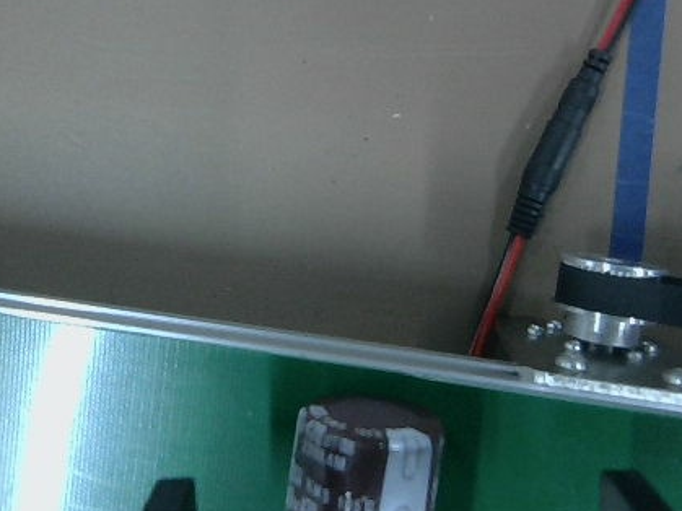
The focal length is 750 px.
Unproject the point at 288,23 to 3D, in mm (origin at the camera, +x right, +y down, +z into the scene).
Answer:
(-16, -72, 232)

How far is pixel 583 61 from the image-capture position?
22.1 cm

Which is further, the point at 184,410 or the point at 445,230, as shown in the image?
the point at 445,230

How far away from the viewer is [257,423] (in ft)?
0.58

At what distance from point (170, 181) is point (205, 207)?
14mm

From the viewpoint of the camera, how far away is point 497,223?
0.762ft

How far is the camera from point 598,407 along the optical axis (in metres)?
0.17

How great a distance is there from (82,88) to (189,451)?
0.12 metres

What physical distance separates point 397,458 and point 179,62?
144 mm

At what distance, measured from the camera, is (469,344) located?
236 millimetres

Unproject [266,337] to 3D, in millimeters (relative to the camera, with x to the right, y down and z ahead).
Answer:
(-18, 19, 179)

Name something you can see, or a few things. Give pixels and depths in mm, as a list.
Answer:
- capacitor (358,503): 156 mm

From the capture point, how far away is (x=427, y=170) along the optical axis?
9.15 inches

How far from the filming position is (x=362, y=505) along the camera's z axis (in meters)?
0.16

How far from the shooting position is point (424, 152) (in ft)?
0.76

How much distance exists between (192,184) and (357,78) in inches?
2.43

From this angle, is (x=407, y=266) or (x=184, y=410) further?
(x=407, y=266)
